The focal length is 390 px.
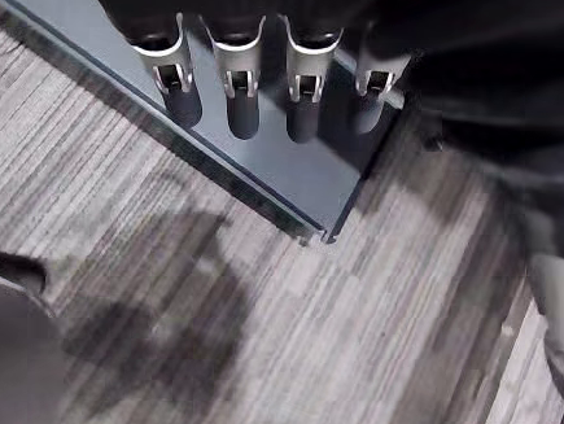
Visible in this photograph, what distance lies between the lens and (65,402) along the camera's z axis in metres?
0.525

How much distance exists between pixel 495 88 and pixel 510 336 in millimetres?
923

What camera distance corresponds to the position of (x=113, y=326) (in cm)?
55.5

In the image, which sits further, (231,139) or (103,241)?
(103,241)

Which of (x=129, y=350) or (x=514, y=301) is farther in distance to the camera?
(x=514, y=301)

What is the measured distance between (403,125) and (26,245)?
0.655m

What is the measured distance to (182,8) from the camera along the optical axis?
3.31 inches

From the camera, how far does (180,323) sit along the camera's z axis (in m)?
0.587

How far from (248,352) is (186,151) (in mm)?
328

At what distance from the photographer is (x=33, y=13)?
432 millimetres

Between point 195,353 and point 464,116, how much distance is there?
586mm

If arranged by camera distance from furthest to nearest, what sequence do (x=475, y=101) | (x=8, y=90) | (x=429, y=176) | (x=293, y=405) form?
1. (x=429, y=176)
2. (x=293, y=405)
3. (x=8, y=90)
4. (x=475, y=101)

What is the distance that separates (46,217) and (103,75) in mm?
212

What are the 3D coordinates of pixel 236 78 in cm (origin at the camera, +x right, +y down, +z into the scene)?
(-1.6, -4.8, 14.5)

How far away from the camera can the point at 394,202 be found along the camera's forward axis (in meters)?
0.744

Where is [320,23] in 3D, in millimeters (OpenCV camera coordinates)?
(8, -38, 82)

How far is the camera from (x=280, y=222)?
659 millimetres

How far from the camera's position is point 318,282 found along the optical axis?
0.673 meters

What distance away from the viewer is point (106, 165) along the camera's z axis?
0.570 m

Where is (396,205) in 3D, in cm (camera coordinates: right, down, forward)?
(21.7, -1.2, 74.5)

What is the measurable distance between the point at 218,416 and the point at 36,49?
58.0cm

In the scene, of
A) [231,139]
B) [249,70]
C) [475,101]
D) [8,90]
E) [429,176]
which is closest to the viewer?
[475,101]

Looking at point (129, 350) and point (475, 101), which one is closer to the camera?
point (475, 101)
